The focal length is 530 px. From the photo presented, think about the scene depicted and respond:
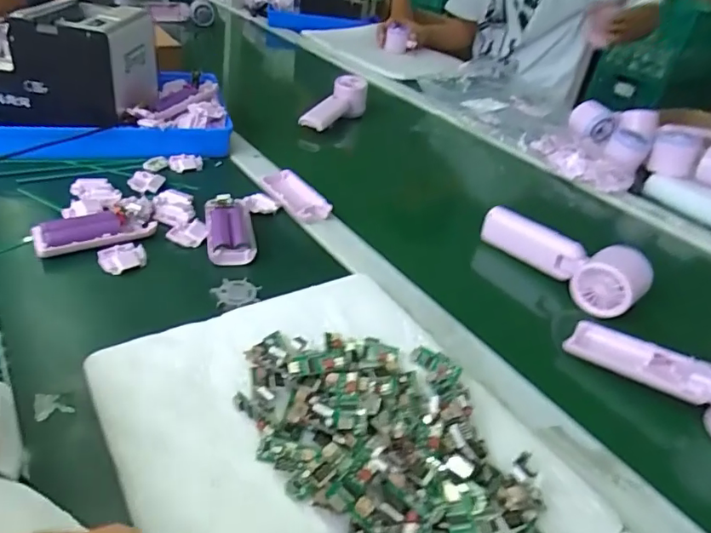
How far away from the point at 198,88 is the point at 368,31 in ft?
2.457

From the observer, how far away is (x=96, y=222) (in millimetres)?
479

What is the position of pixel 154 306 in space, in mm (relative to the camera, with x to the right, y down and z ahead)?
(-177, 34, 451)

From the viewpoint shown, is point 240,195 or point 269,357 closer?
point 269,357

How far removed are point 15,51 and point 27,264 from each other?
295 mm

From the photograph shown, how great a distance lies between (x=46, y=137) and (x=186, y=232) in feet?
0.735

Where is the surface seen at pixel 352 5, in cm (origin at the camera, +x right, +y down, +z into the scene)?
(-1.0, -69.7, 136.6)

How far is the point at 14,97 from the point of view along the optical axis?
0.598m

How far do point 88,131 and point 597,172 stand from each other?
681mm

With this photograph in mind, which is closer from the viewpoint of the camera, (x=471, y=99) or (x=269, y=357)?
(x=269, y=357)

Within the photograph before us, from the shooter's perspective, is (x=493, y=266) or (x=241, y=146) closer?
(x=493, y=266)

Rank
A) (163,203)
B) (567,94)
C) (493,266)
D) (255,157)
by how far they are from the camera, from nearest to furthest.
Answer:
(163,203)
(493,266)
(255,157)
(567,94)

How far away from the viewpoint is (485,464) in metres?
0.335

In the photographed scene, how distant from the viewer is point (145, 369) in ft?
1.206

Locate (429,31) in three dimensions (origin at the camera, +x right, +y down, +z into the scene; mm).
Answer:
(188, -611, 1343)

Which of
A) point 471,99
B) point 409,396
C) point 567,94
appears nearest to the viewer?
point 409,396

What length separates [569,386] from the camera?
48.2 centimetres

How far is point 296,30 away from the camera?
1.341 m

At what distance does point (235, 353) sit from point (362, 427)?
11.1 centimetres

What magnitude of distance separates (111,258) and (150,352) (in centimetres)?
12.5

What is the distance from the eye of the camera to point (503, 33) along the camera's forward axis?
1.338 metres

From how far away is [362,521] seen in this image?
293 mm

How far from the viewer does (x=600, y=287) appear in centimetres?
51.2
